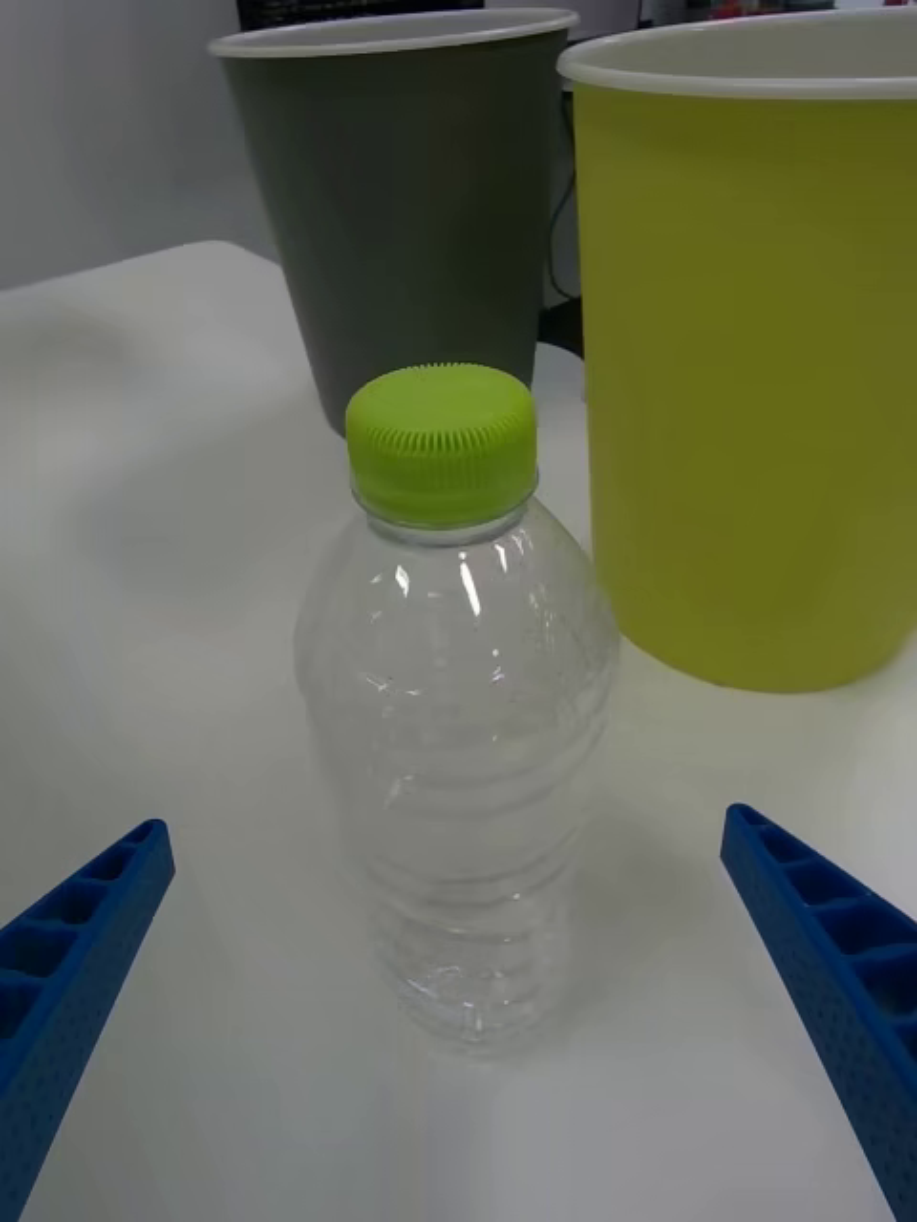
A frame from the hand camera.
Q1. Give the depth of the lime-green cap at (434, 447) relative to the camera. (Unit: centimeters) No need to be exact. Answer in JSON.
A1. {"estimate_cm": 11}

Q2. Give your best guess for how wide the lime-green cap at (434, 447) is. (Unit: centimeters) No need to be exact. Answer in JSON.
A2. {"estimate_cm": 3}

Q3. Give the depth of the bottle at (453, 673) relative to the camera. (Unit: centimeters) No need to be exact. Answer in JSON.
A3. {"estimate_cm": 13}

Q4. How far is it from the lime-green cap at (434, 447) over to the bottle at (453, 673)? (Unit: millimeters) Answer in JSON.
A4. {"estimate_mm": 39}

